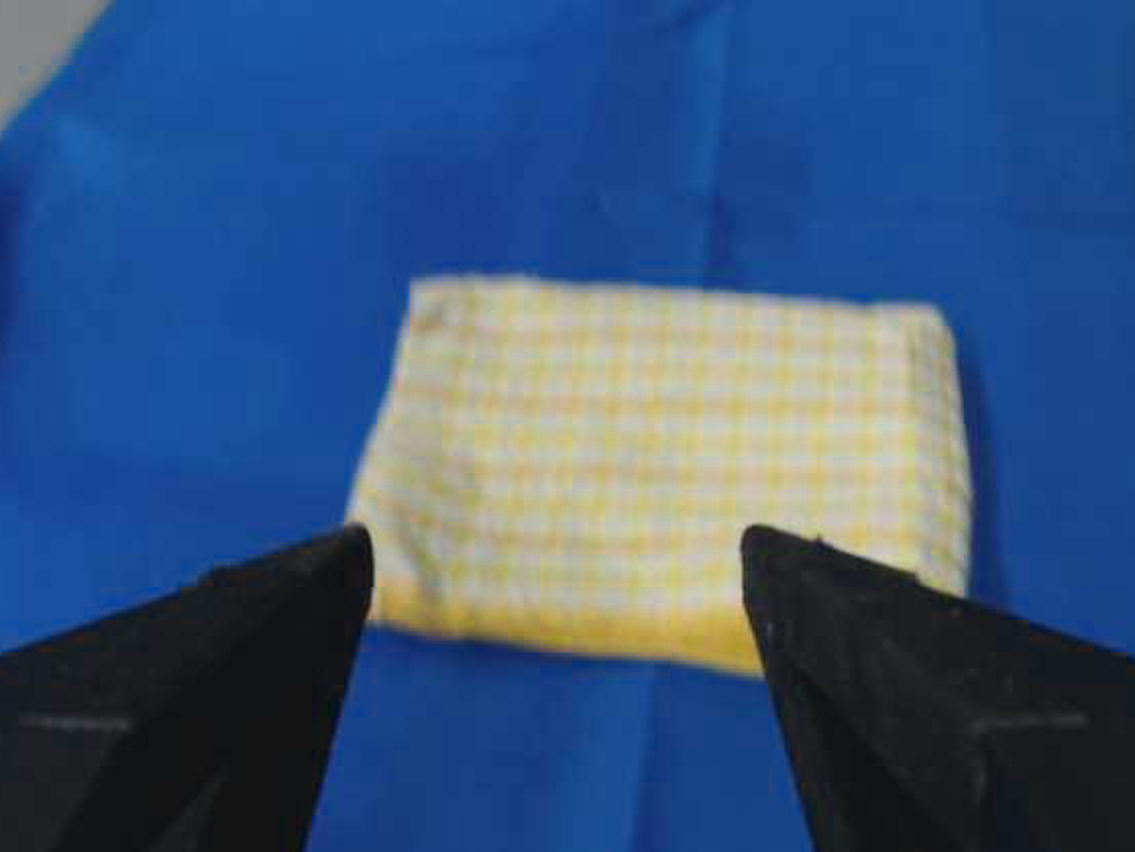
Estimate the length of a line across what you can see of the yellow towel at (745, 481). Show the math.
Actual size ≈ 18.2 cm
Edge pixels: (363, 456), (969, 497)
Size in the image = √((969 - 363)² + (497 - 456)²) = 607 px
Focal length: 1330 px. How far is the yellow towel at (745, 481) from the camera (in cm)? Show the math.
Distance from the camera = focal length · actual size / size in the image = 1330 · 18.2 / 607 = 39.9 cm
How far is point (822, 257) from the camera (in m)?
0.475
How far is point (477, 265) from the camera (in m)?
0.475
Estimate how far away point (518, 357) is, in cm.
43.0
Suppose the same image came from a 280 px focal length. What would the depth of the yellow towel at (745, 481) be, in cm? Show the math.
Distance from the camera = focal length · actual size / size in the image = 280 · 18.2 / 607 = 8.4 cm
